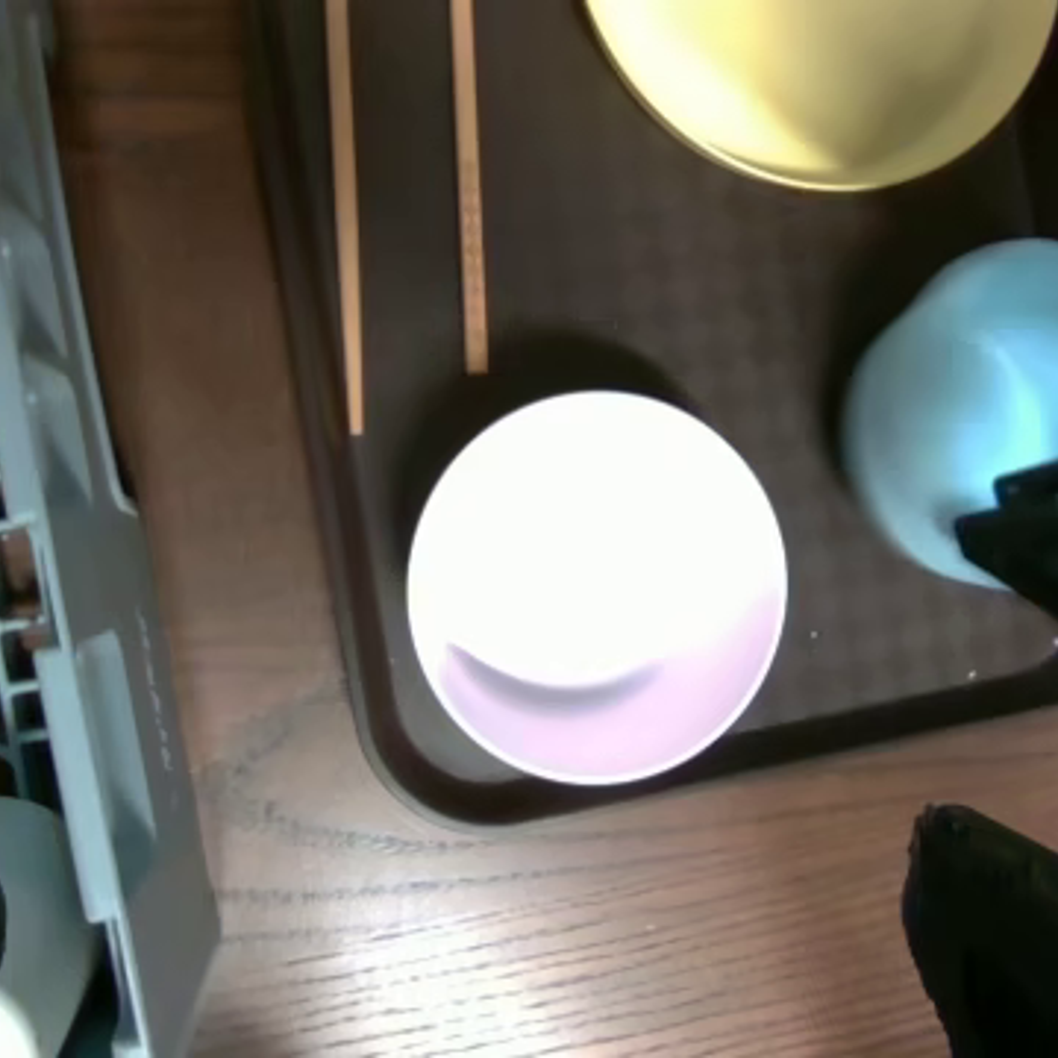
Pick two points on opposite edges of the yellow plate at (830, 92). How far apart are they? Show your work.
True span ~ 14.2 cm
Opposite edges: (639, 95), (1018, 95)
Apparent span = 1018 - 639 = 379 px
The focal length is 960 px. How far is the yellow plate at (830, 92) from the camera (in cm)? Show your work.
Depth = focal length * true span / apparent span = 960 * 14.2 / 379 = 36.0 cm
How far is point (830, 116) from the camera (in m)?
0.349
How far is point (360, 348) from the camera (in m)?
0.328
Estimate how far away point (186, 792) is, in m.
0.315
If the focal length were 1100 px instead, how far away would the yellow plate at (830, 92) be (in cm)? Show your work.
Depth = focal length * true span / apparent span = 1100 * 14.2 / 379 = 41.2 cm
